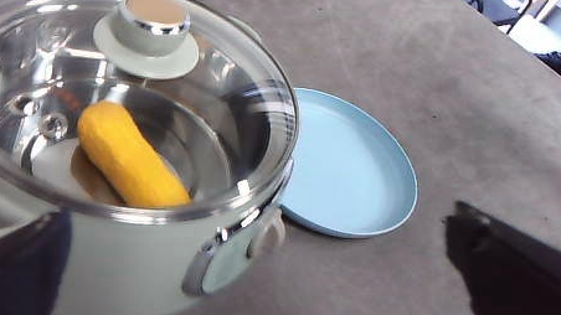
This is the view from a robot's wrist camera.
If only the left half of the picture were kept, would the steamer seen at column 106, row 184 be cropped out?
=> No.
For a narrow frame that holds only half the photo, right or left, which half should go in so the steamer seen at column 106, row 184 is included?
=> Left.
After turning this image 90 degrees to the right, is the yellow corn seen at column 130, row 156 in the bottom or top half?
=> Top.
